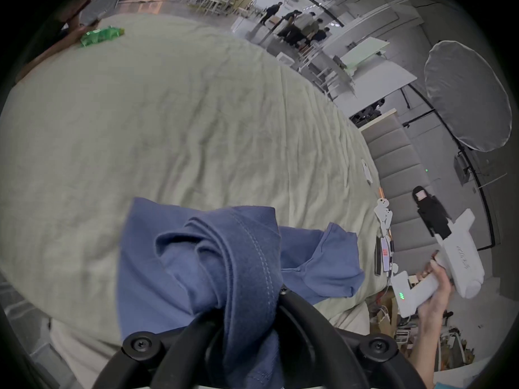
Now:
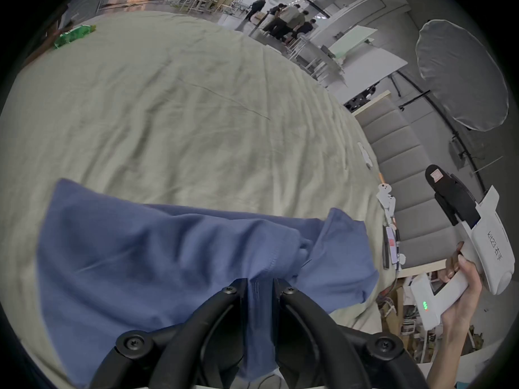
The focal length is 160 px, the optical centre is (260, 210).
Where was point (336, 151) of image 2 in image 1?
[339, 171]
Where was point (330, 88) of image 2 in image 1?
[339, 99]
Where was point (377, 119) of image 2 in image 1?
[382, 136]
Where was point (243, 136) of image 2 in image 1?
[269, 165]
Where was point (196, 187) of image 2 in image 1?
[241, 205]
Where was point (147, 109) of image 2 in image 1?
[200, 140]
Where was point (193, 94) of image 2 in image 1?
[231, 127]
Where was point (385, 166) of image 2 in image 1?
[386, 181]
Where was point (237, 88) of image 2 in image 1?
[263, 119]
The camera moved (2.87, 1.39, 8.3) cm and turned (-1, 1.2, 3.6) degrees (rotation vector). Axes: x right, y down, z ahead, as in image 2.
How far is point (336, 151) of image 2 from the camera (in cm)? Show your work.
Match in image 1: (339, 171)
Lens distortion: too large to triangulate
Estimated depth ≈ 40.0 cm
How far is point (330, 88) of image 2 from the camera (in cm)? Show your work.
Match in image 1: (339, 99)
Lens distortion: too large to triangulate
Estimated depth ≈ 246.5 cm
